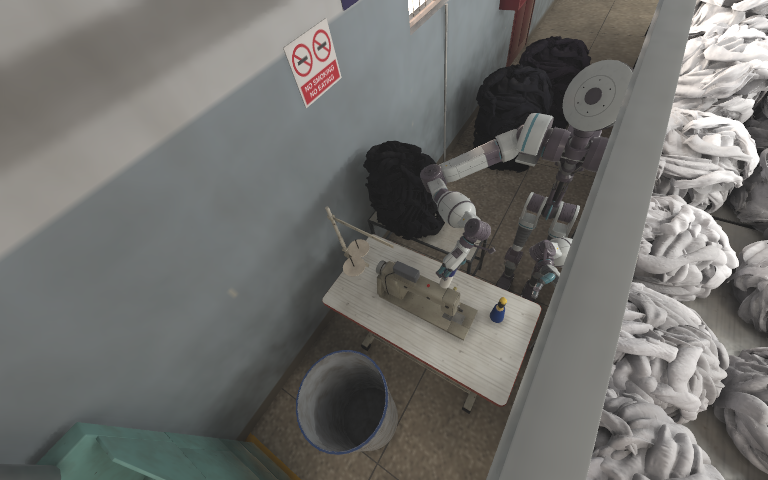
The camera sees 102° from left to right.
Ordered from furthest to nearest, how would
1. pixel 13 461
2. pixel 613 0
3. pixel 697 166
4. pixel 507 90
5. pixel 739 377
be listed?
pixel 613 0
pixel 507 90
pixel 697 166
pixel 739 377
pixel 13 461

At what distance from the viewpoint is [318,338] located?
8.246 ft

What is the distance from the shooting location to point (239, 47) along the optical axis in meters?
1.174

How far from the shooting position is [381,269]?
1.661 m

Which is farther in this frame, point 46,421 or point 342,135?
point 342,135

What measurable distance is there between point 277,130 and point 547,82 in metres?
2.462

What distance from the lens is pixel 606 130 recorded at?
341.2 cm

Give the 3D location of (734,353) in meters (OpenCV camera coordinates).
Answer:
(1.642, 0.532, 1.462)

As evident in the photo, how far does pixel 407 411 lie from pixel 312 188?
5.259 ft

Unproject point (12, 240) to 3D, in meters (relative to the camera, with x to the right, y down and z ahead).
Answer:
(-1.013, 0.001, 0.851)

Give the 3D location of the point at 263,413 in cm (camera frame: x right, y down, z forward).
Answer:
(-86.5, 124.5, 224.0)

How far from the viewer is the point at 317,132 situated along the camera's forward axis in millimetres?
1680

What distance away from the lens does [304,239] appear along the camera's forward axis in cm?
191.7

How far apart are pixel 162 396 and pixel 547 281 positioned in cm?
179.9

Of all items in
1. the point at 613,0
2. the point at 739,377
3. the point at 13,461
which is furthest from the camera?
the point at 613,0

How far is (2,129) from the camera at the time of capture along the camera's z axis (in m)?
0.767

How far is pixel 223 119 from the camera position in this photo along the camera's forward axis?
1.222m

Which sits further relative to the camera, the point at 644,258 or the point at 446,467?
the point at 446,467

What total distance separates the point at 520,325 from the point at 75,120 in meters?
1.887

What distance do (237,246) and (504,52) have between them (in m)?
4.101

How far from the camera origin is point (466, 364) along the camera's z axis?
60.22 inches

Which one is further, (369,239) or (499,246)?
(499,246)

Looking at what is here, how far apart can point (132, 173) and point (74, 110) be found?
0.219 m
